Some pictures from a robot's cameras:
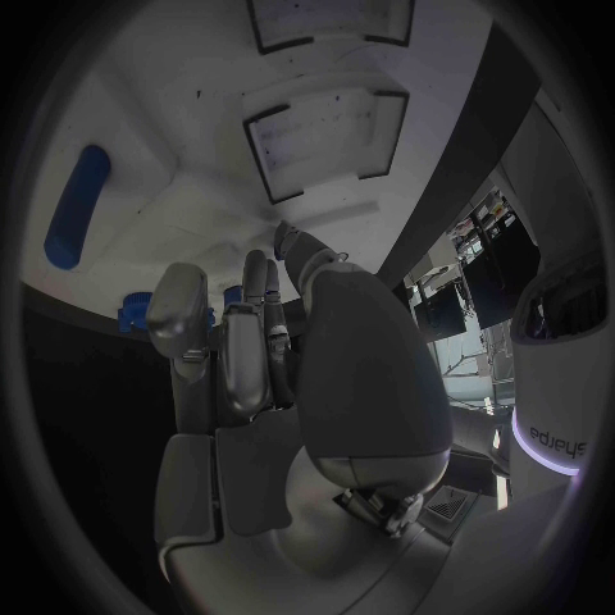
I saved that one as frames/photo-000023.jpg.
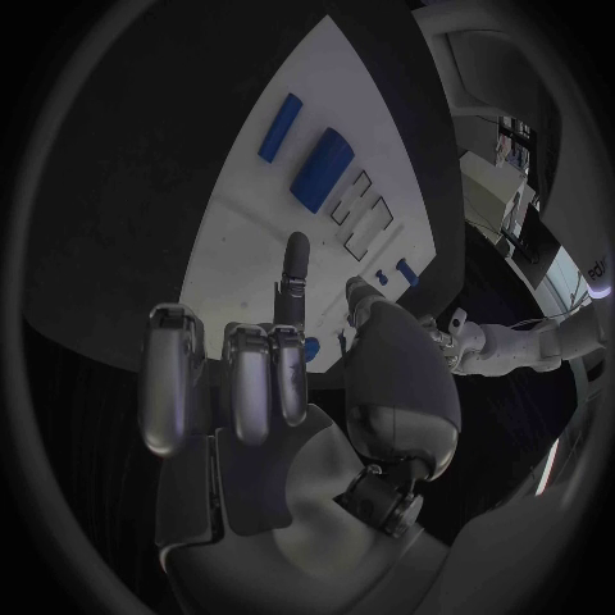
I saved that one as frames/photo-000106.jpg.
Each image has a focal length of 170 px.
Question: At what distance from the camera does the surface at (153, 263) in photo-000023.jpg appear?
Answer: I'd say 11.0 cm.

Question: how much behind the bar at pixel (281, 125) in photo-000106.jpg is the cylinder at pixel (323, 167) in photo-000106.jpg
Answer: 2.1 cm more distance.

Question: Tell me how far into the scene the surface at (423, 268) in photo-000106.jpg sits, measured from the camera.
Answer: About 32.7 cm.

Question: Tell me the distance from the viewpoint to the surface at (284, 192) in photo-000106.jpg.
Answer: It's roughly 15.8 cm from the lens.

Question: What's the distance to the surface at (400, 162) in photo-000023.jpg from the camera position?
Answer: It's roughly 9.3 cm from the lens.

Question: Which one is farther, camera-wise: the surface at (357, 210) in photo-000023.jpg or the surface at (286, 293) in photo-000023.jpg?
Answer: I'd go with the surface at (286, 293) in photo-000023.jpg.

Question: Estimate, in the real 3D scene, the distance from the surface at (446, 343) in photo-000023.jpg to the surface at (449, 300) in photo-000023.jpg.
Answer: About 268.5 cm apart.

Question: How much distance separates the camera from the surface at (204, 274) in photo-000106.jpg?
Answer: Close to 16.8 cm.

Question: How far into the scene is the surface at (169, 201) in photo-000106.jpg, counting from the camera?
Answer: It's about 12.3 cm away.

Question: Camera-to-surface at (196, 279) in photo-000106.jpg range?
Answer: 16.7 cm.

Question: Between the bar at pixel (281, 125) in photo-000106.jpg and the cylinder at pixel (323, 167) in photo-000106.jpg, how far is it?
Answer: About 4.6 cm apart.

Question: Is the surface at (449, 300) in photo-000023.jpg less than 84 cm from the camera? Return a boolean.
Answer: False

